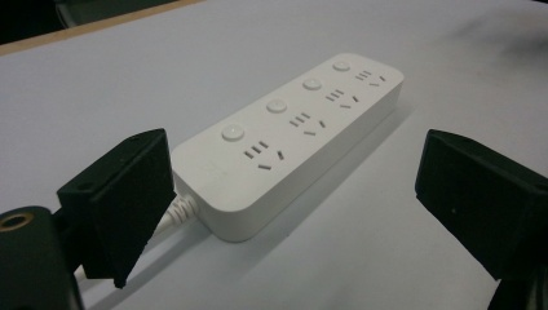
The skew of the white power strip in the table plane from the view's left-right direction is 45°.
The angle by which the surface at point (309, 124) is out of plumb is 89°.
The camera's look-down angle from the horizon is 44°.
